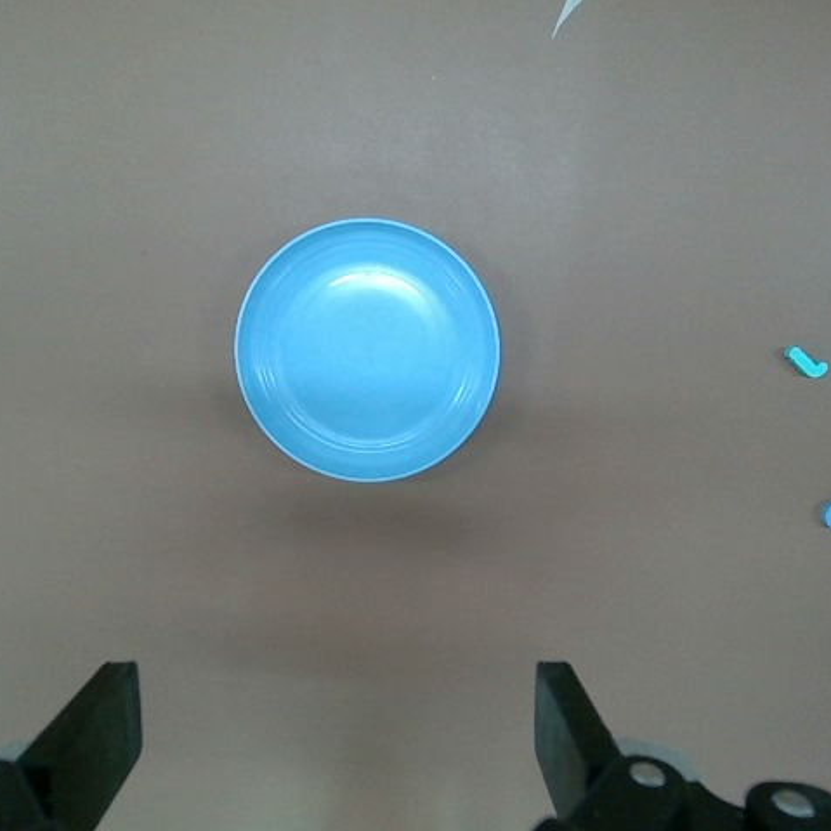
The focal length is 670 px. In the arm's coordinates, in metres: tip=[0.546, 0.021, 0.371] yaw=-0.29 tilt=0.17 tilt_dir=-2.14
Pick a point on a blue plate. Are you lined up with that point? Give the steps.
Blue plate: pixel (366, 344)
Spot straight below the gripper: (391, 381)
Offset right in the picture: about -0.018 m
Offset up in the picture: about 0.029 m
Picture right, in the arm's axes = (cos(yaw), sin(yaw)) = (cos(-0.29), sin(-0.29)) = (0.958, -0.286)
Picture up, in the arm's axes = (-sin(yaw), cos(yaw)) = (0.286, 0.958)
Move = offset right * picture right + offset up * picture up = -0.018 * (0.958, -0.286) + 0.029 * (0.286, 0.958) = (-0.009, 0.033) m
Goal = tip + move = (0.546, 0.021) + (-0.009, 0.033) = (0.537, 0.054) m
Distance to move = sqrt((-0.009)^2 + 0.033^2) = 0.034 m
Lined up (within 0.02 m)? 0.034 >= 0.02, so no
